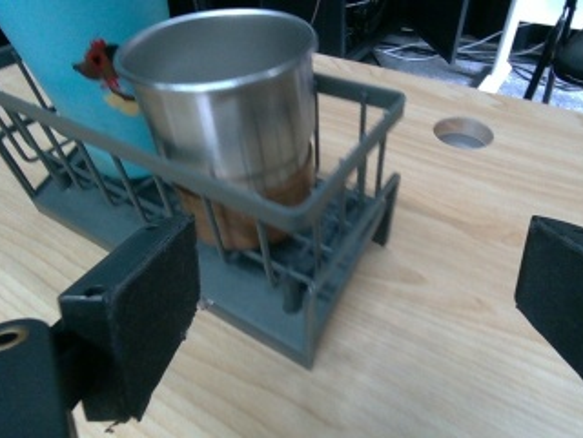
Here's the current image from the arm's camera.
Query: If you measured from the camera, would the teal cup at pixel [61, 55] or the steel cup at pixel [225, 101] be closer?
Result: the steel cup
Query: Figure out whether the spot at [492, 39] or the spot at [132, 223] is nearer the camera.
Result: the spot at [132, 223]
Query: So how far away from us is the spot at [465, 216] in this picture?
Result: 25.9 cm
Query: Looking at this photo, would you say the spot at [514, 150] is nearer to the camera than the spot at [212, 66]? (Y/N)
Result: N
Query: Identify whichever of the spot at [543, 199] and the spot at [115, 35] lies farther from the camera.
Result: the spot at [543, 199]
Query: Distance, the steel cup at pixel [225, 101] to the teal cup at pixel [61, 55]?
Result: 9.7 cm
